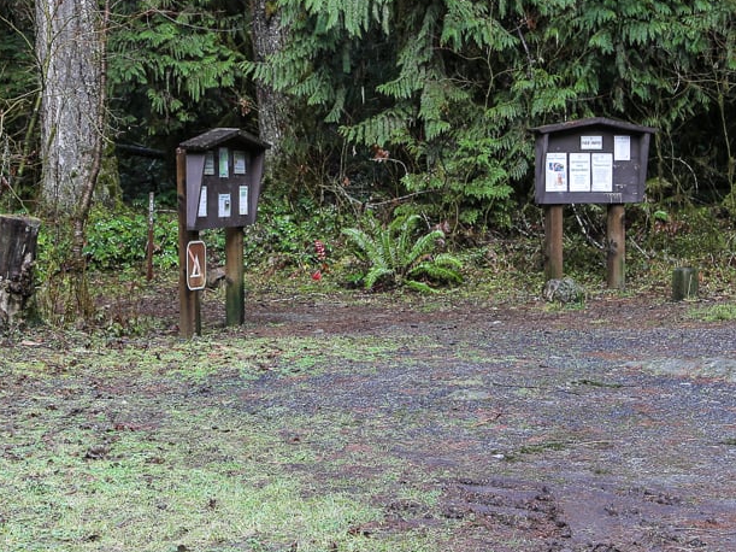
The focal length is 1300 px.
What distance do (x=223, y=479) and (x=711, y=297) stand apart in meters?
8.08

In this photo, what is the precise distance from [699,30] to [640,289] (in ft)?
13.6

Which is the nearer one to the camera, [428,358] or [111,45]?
[428,358]

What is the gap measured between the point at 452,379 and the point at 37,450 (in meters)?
3.09

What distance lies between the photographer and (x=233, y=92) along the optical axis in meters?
18.8

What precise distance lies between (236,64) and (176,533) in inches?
521

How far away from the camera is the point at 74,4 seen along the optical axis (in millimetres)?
14250

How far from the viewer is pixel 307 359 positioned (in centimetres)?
951

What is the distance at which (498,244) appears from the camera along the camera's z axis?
52.8 feet

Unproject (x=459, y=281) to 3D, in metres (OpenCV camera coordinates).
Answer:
(1.01, 0.06, 14.30)

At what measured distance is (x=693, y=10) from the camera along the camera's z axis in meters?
16.1

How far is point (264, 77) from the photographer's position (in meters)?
17.1

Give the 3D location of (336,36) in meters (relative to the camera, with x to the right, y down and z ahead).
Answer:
(-0.40, -3.02, 16.40)

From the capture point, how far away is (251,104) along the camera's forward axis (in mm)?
17731

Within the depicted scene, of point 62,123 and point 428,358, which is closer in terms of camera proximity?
point 428,358

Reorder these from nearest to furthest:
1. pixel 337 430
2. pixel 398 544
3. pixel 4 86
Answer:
pixel 398 544 → pixel 337 430 → pixel 4 86

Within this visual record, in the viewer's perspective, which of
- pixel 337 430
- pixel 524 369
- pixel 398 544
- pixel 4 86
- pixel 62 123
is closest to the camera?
pixel 398 544

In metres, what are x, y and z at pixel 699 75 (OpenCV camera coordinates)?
(4.20, -2.55, 16.45)

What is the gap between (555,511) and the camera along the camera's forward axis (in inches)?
219

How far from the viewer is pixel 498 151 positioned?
16208 millimetres

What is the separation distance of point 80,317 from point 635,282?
243 inches

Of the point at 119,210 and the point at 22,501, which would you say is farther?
the point at 119,210

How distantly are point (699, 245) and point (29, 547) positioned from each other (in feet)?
39.4
